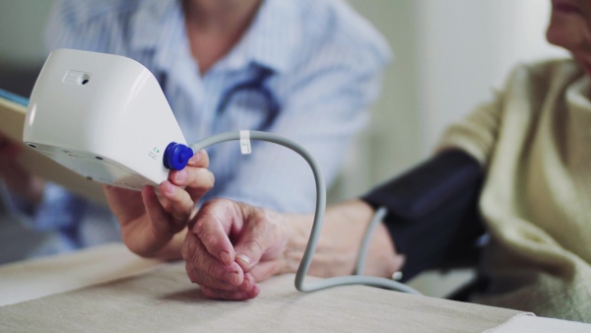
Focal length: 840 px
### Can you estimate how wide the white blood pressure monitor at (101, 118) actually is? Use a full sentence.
The width of the white blood pressure monitor at (101, 118) is 12.9 centimeters.

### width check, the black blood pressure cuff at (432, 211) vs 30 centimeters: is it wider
no

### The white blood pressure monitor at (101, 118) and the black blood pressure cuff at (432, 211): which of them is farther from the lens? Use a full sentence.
Of the white blood pressure monitor at (101, 118) and the black blood pressure cuff at (432, 211), the one with the larger depth is the black blood pressure cuff.

